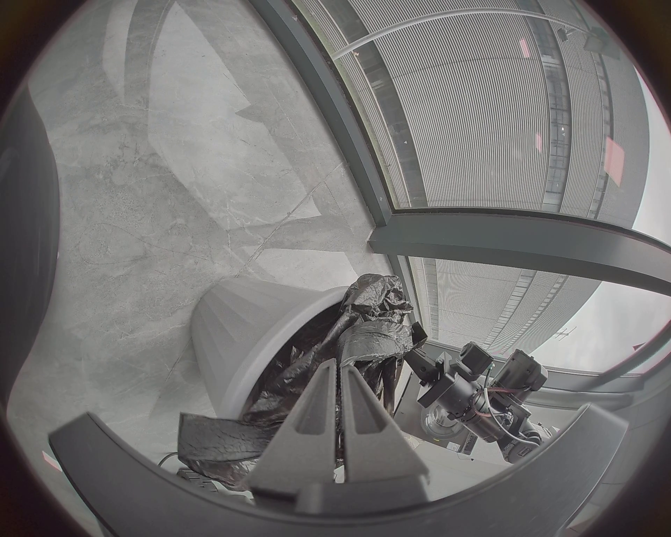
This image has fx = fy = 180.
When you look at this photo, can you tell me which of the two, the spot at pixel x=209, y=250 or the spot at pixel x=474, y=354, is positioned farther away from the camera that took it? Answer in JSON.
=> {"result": "spot at pixel x=209, y=250"}
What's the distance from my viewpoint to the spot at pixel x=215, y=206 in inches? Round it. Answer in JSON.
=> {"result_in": 10}
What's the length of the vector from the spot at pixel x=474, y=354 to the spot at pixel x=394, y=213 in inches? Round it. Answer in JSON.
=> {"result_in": 22}
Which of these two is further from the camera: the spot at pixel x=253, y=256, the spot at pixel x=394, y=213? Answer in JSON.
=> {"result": "spot at pixel x=394, y=213"}
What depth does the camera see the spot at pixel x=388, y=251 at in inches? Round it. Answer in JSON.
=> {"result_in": 24}
